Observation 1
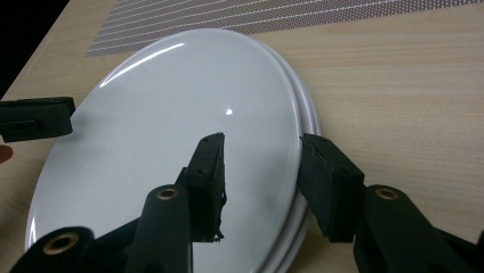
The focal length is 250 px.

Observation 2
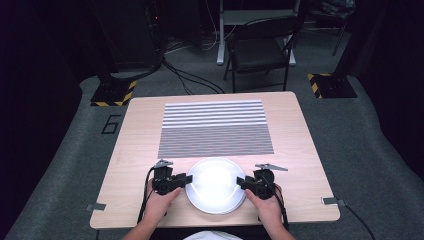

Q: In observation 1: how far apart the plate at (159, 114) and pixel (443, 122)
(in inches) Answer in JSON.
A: {"value_in": 7.1}
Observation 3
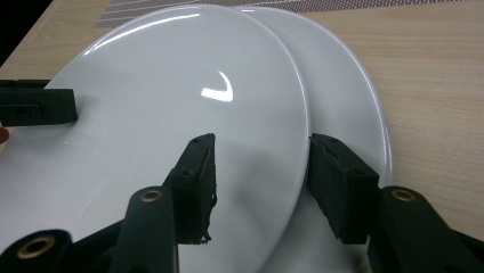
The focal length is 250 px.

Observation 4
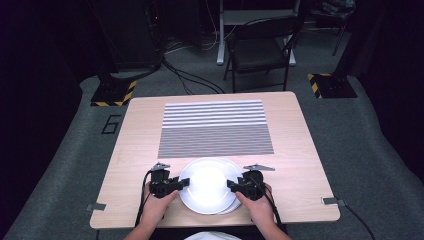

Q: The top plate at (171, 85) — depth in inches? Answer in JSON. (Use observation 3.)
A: {"value_in": 6.8}
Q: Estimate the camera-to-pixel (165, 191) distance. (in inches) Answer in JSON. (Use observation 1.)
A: {"value_in": 2.8}
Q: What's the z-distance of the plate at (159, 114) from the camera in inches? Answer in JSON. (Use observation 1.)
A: {"value_in": 7.6}
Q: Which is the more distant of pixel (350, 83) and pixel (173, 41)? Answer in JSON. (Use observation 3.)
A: {"value": "pixel (173, 41)"}
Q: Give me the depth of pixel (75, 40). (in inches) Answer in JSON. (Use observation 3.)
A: {"value_in": 11.9}
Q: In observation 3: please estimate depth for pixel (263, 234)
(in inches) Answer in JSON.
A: {"value_in": 3.6}
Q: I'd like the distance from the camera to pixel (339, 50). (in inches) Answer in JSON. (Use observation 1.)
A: {"value_in": 6.4}
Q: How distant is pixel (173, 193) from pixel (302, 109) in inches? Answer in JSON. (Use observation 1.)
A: {"value_in": 3.1}
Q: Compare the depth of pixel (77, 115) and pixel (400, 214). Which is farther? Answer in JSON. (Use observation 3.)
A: {"value": "pixel (77, 115)"}
